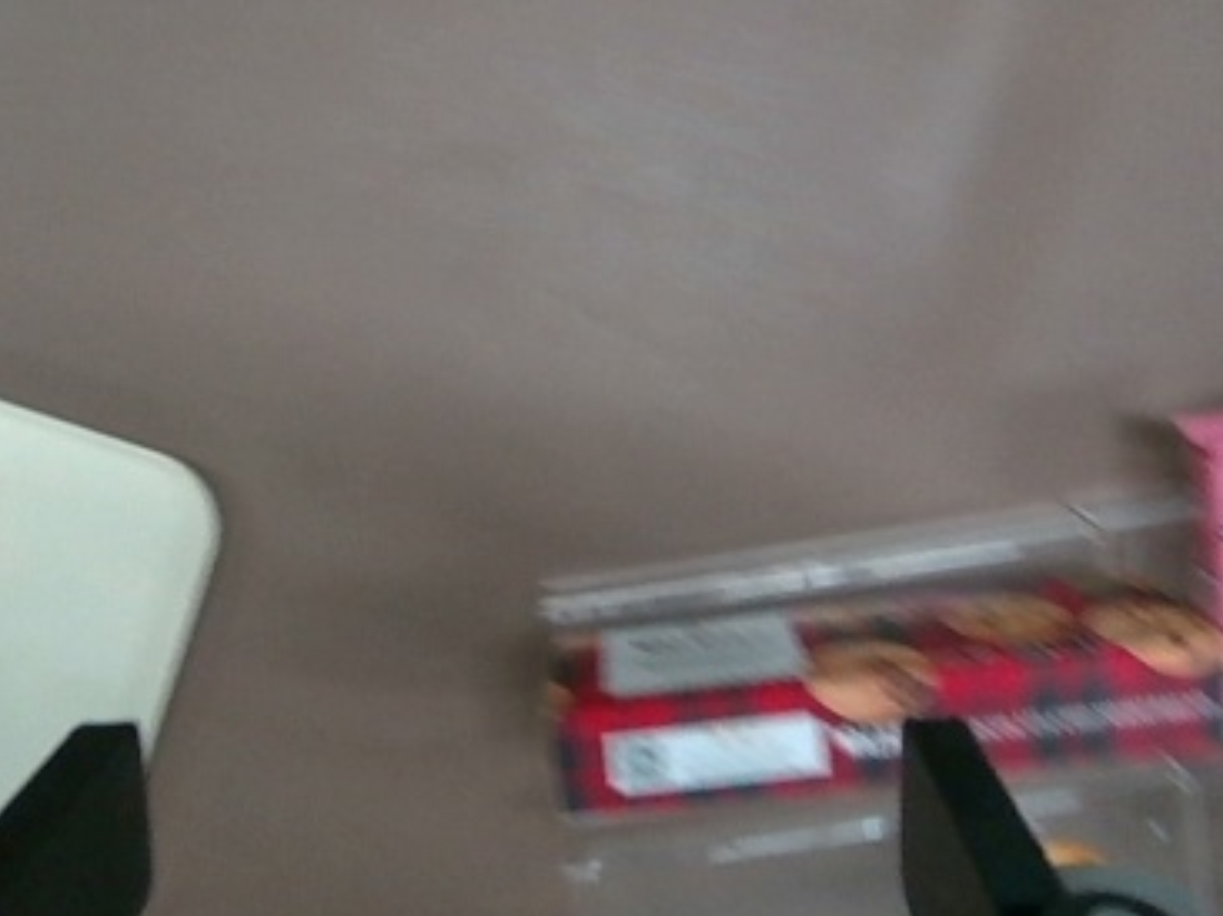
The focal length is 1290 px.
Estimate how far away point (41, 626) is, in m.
0.55
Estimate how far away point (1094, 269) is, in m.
0.56
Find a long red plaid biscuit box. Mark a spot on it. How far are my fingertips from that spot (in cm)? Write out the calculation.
Where the fingertips would meet: at (535, 732), depth ≈ 15.5 cm
Long red plaid biscuit box: at (753, 703), depth ≈ 44.5 cm
Ahead = object depth - fingertip depth = 44.5 - 15.5 = 29.0 cm
Right of the fingertips ≈ 5.7 cm
Down from the fingertips ≈ 9.0 cm
Distance = √(ahead² + right² + down²) = √(29.0² + 5.7² + 9.0²) = 30.9 cm
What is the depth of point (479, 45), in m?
0.56
